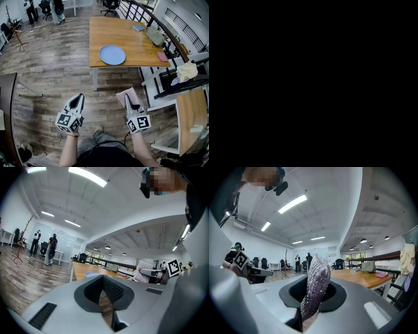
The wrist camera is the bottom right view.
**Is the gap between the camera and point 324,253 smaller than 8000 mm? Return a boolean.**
true

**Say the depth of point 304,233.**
around 450 cm

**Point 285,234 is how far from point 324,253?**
around 436 cm

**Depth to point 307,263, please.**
around 312 cm

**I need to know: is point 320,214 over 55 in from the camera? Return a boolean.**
true

